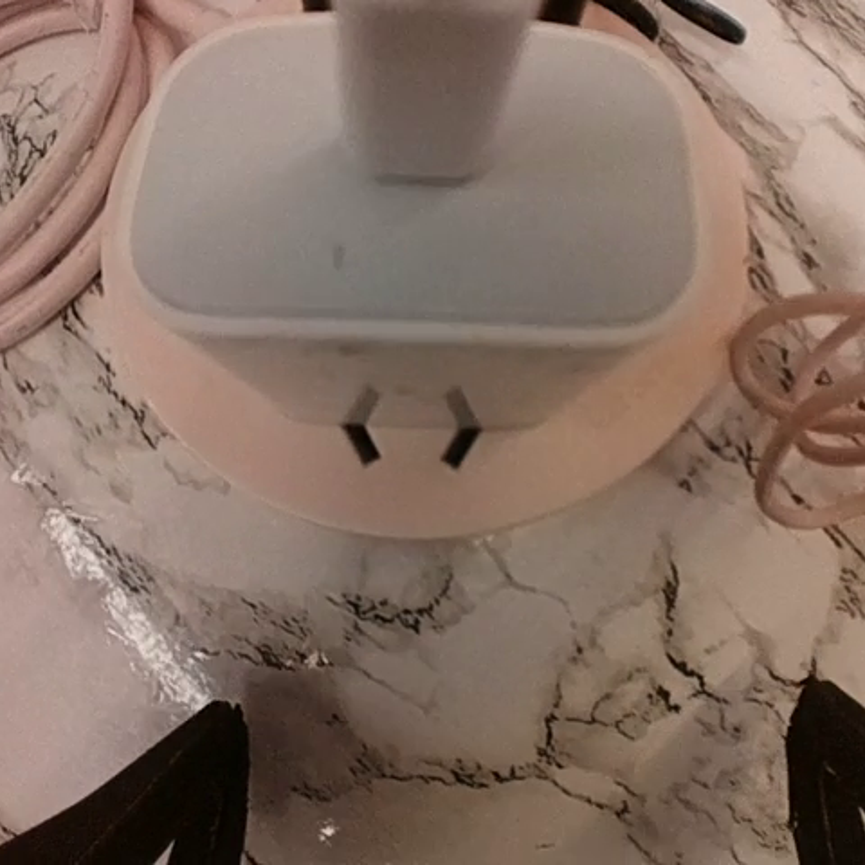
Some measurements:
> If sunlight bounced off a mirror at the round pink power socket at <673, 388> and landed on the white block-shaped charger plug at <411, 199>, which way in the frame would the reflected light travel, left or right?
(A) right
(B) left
B
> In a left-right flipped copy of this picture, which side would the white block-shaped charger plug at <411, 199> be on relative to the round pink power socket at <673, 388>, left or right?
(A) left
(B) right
B
